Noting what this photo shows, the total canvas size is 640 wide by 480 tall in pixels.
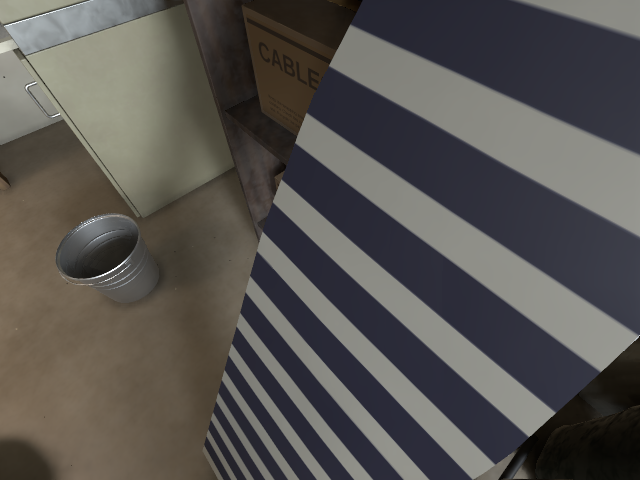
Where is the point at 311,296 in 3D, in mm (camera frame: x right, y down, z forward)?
(-12, 80, 477)

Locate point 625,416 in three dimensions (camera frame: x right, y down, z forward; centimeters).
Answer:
(68.7, 39.7, 75.6)

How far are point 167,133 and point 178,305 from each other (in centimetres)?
70.5

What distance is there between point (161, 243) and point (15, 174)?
1.007 m

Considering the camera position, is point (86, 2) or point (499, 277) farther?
point (86, 2)

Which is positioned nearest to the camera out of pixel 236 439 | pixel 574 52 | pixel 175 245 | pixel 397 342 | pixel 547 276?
pixel 574 52

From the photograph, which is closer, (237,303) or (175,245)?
(237,303)

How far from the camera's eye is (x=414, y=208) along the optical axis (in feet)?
1.097

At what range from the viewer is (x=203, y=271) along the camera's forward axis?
139.4 cm

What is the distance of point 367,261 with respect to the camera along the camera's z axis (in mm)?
391

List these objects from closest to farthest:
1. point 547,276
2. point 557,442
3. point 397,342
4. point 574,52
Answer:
point 574,52, point 547,276, point 397,342, point 557,442

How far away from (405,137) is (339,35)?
0.364 meters

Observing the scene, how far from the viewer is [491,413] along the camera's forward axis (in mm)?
333

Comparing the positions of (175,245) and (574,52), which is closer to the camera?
(574,52)

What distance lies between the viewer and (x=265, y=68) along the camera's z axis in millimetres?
731

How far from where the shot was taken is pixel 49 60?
3.291ft

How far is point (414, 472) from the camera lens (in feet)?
1.392

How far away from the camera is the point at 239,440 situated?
780 mm

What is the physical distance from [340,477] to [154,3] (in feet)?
4.577

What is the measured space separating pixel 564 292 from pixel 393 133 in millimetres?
201

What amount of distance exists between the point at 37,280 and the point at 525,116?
1764mm

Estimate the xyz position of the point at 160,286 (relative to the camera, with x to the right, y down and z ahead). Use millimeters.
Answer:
(-644, 188, 1359)

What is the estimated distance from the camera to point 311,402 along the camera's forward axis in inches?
21.24
